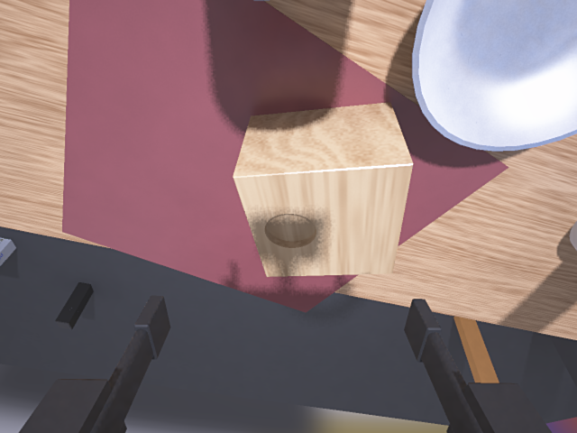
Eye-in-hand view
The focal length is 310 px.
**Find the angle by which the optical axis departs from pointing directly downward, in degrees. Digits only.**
46

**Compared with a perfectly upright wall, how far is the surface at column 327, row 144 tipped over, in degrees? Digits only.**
0

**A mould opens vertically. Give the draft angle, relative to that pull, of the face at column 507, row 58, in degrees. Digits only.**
90

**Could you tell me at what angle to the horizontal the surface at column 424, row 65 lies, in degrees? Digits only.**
59

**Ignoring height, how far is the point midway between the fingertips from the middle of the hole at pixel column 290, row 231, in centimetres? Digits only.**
2

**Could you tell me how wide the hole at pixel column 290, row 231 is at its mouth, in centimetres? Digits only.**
3

